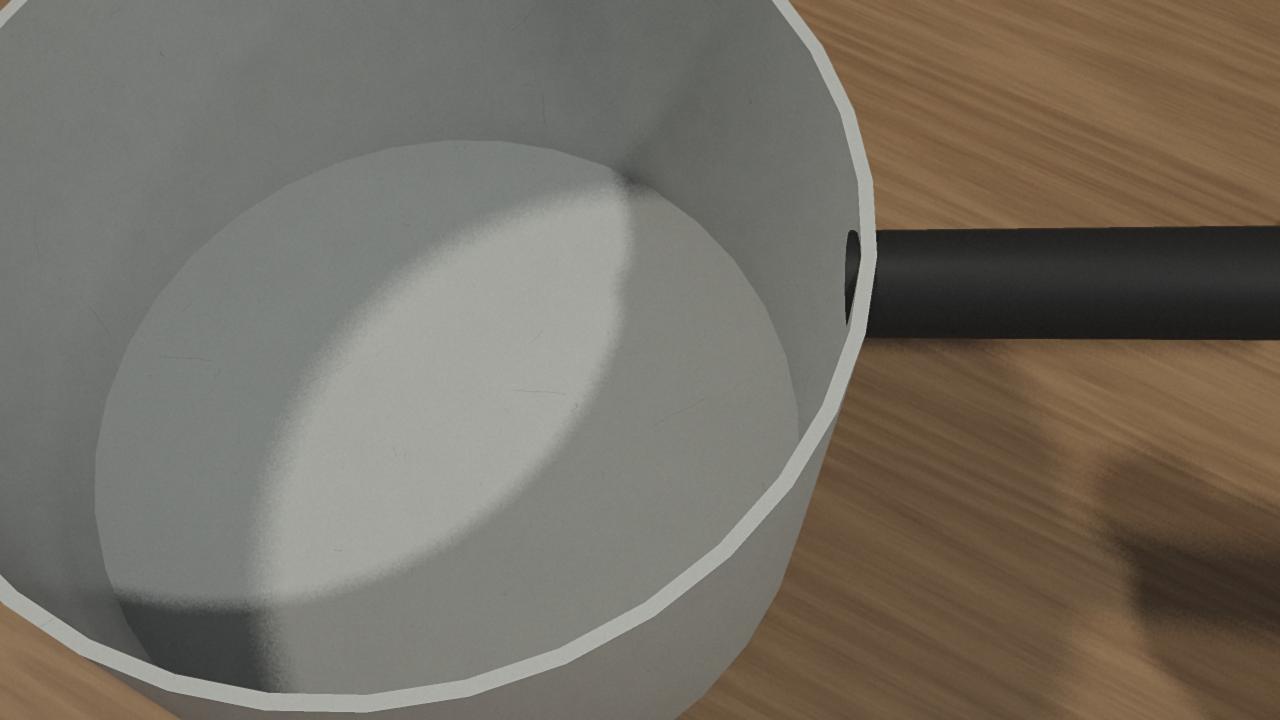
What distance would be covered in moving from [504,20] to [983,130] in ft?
0.490

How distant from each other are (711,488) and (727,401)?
0.084 ft

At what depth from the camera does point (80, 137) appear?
0.355m

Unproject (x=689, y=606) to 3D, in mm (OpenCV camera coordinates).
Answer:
(9, 45, 271)

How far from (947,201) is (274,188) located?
19.6cm

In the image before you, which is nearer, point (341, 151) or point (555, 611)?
point (555, 611)

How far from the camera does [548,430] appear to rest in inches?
15.51

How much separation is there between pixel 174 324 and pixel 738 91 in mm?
172

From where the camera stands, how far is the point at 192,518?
38.4 centimetres

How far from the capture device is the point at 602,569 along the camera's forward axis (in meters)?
0.377

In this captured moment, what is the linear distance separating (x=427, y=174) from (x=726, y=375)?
0.354 feet

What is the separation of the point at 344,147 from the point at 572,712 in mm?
203

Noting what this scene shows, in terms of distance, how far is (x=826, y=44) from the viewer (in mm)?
454

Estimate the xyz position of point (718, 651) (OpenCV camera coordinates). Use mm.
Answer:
(18, 66, 334)

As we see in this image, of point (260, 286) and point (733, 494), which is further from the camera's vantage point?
point (260, 286)

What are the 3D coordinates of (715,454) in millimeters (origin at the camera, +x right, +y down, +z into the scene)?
(20, 25, 390)

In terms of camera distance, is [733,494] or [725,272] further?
[725,272]

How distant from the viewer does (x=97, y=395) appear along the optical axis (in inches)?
15.50

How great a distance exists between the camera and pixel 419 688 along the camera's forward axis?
0.827 ft

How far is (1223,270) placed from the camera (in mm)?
273

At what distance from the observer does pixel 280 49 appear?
384 mm
